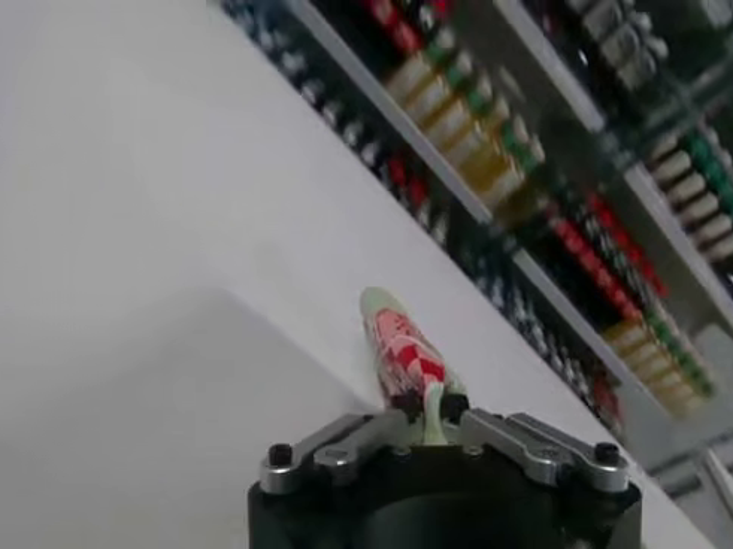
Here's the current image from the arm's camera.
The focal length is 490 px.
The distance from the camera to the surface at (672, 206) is 129 cm.
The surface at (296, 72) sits 125 cm from the camera.
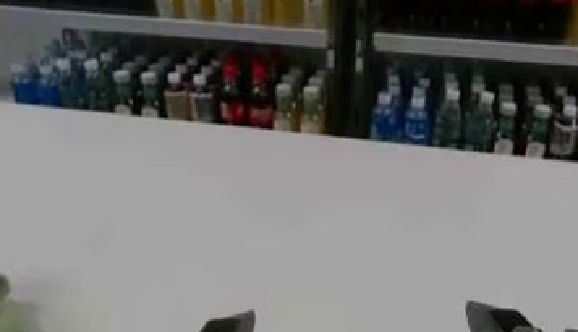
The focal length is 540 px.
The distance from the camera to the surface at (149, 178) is 53 cm.
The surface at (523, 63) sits 139 cm from the camera.
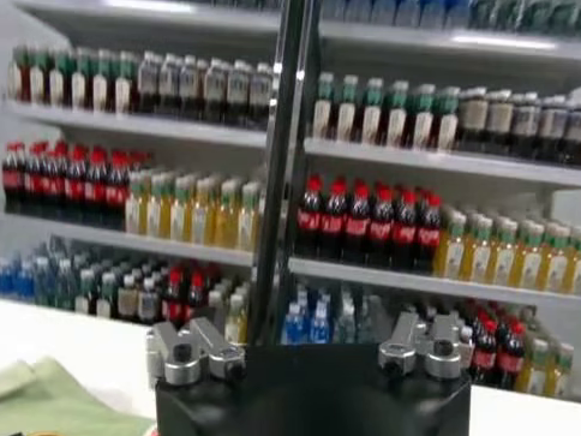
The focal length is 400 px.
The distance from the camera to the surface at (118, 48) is 153 cm.
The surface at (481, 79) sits 136 cm from the camera.
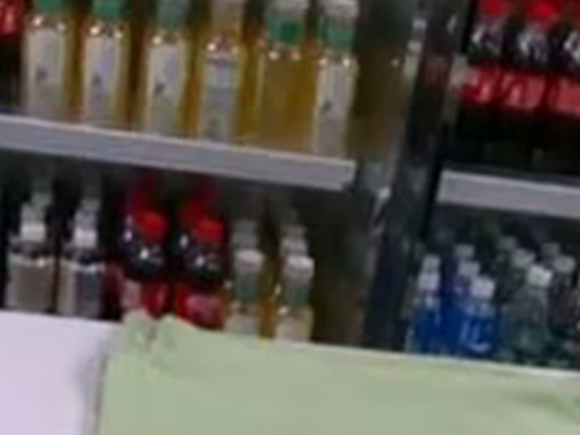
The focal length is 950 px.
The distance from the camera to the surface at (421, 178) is 116 cm.
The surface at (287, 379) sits 48 cm from the camera.
